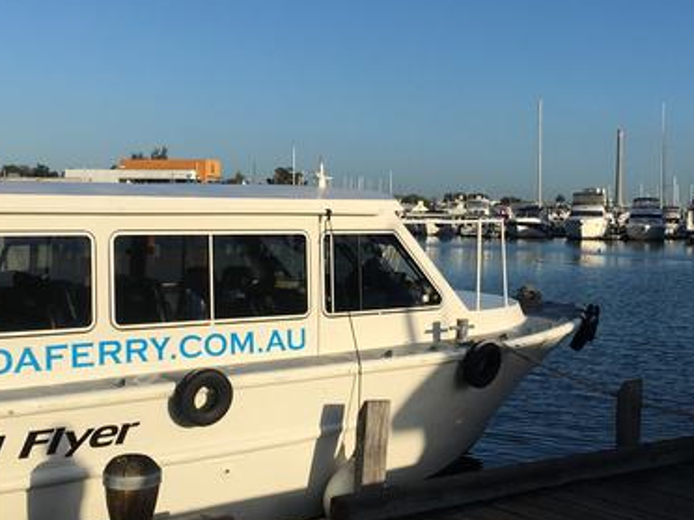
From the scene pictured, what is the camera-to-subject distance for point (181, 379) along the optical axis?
712 cm

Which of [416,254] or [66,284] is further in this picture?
[416,254]

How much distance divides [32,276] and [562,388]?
12.0 m

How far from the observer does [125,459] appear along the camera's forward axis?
5.51 meters

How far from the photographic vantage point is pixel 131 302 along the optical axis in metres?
7.32

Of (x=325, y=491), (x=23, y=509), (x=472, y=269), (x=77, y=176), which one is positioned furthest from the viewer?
(x=472, y=269)

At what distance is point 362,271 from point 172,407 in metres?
2.06

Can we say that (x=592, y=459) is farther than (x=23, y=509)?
Yes

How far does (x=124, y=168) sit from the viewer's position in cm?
1086

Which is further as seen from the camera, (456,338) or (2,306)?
(456,338)

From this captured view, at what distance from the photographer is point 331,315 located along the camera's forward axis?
8147mm

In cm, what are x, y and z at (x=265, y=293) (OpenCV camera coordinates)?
(-62, 26, 791)

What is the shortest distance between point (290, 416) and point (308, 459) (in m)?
0.43

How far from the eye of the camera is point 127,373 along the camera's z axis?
7.19m

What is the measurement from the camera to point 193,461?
7.27 meters

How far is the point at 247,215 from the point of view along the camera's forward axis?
25.8 ft

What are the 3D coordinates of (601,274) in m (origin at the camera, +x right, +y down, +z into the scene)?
(13.25, 0.78, 53.64)

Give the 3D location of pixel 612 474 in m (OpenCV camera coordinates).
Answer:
(2.17, 1.75, 8.42)

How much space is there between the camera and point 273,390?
24.7 feet

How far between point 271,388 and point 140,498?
2.16m

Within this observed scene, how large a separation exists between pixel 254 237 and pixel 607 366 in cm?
1475

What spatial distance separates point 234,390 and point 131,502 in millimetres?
1943

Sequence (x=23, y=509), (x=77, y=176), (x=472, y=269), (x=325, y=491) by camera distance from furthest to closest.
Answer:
(x=472, y=269) > (x=77, y=176) > (x=325, y=491) > (x=23, y=509)
